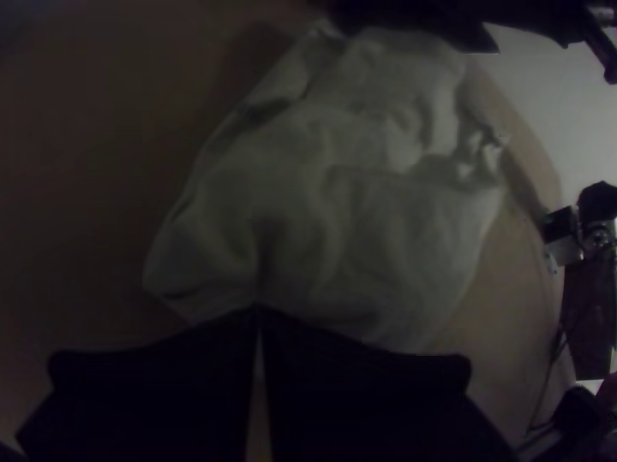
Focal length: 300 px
farther one between the spot at pixel 76,63 and the spot at pixel 65,217	the spot at pixel 76,63
Distance (the spot at pixel 459,316, the spot at pixel 79,227)	295 millimetres
the spot at pixel 459,316 distance to camera	229 millimetres
nearer the camera, the spot at pixel 484,359 or the spot at pixel 59,251	the spot at pixel 59,251
depth to the spot at pixel 79,227	135 millimetres
the spot at pixel 53,310 depth from viewpoint	116 millimetres
est. distance the spot at pixel 76,63 to the spot at pixel 484,359	453 millimetres
3D dist the spot at pixel 65,217 to the spot at pixel 59,251	21 millimetres
